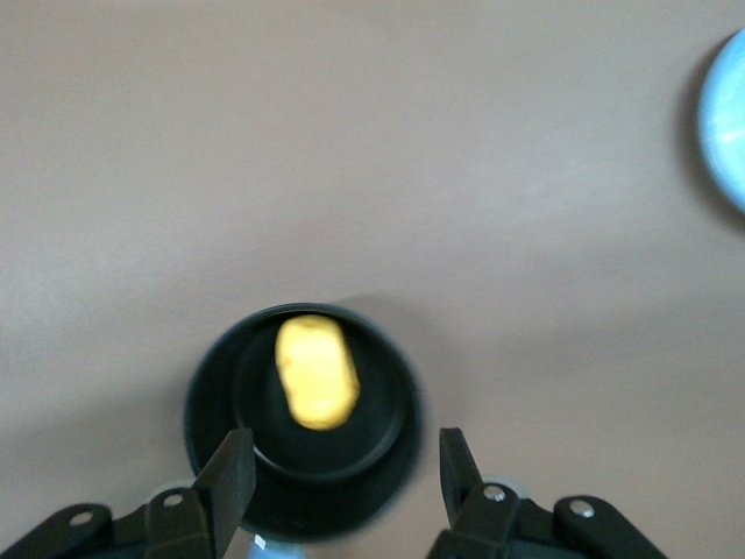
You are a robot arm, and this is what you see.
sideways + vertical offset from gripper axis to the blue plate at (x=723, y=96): right 310 mm / up 191 mm
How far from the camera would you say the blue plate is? approximately 380 mm
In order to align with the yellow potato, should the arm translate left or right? left
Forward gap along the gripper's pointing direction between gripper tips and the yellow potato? approximately 177 mm
